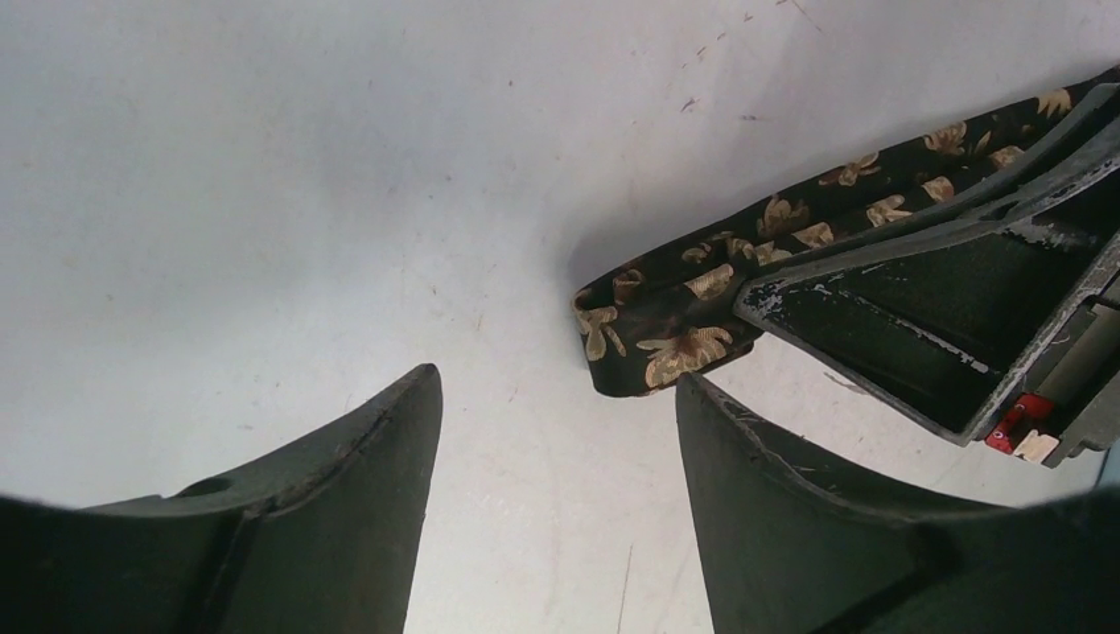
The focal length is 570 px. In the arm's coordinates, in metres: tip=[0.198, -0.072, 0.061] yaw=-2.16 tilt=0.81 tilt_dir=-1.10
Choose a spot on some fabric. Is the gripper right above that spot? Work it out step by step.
Fabric: pixel (663, 330)
Spot straight below the gripper: (483, 340)
Error right in the picture ~ 0.054 m
Error up in the picture ~ 0.005 m
Picture right, in the arm's axes = (cos(yaw), sin(yaw)) = (cos(-2.16), sin(-2.16)) = (-0.556, -0.831)
Picture up, in the arm's axes = (-sin(yaw), cos(yaw)) = (0.831, -0.556)
Move = error right * picture right + error up * picture up = 0.054 * (-0.556, -0.831) + 0.005 * (0.831, -0.556) = (-0.026, -0.048) m
Goal = tip + move = (0.198, -0.072) + (-0.026, -0.048) = (0.172, -0.120) m
Distance to move = sqrt((-0.026)**2 + (-0.048)**2) = 0.055 m
Lined up (within 0.02 m)? 0.055 >= 0.02, so no
